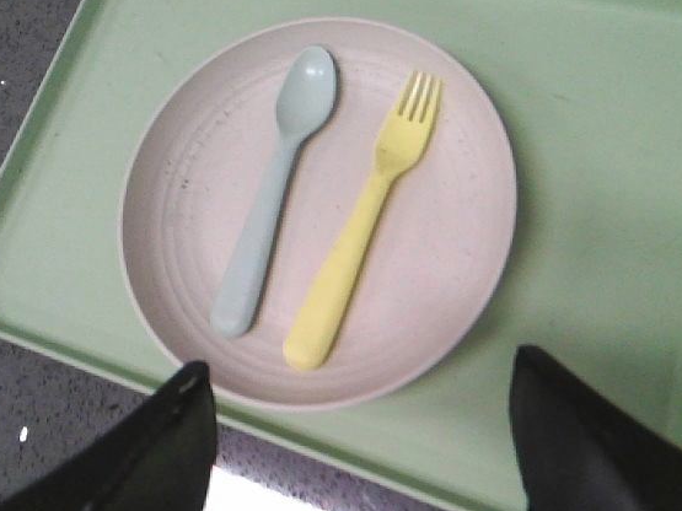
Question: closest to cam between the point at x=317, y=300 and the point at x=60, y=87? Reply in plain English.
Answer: In the depth comparison of the point at x=317, y=300 and the point at x=60, y=87, the closer one is the point at x=317, y=300.

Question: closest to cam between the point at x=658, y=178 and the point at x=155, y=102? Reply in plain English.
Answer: In the depth comparison of the point at x=658, y=178 and the point at x=155, y=102, the closer one is the point at x=658, y=178.

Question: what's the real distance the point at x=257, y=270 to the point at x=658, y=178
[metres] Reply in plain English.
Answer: Taking depth into account, the point at x=257, y=270 and the point at x=658, y=178 are 0.200m apart.

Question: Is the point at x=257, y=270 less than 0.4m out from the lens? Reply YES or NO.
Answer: YES

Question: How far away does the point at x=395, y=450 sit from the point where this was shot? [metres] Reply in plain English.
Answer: The point at x=395, y=450 is at a depth of 0.278m.

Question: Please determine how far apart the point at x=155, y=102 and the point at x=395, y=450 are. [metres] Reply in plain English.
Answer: The point at x=395, y=450 lies at a distance from the point at x=155, y=102 of about 0.246m.

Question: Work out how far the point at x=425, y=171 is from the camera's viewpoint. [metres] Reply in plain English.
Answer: The estimated depth of the point at x=425, y=171 from the camera is 0.313m.

